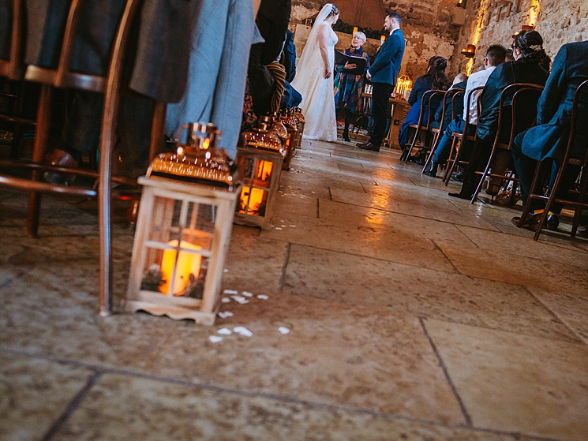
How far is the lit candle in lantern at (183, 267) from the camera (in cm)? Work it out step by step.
Endpoints: (180, 240), (180, 295)
Actual size ≈ 11.6 cm
Apparent size = 295 − 240 = 55 px
Focal length ≈ 580 px
Distance from the camera = focal length × actual size / apparent size = 580 × 11.6 / 55 = 122.3 cm
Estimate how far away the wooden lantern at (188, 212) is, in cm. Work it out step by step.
Endpoints: (200, 123), (165, 316)
Actual size ≈ 39.1 cm
Apparent size = √((200 − 165)² + (316 − 123)²) = 196 px
Distance from the camera = focal length × actual size / apparent size = 580 × 39.1 / 196 = 115.7 cm
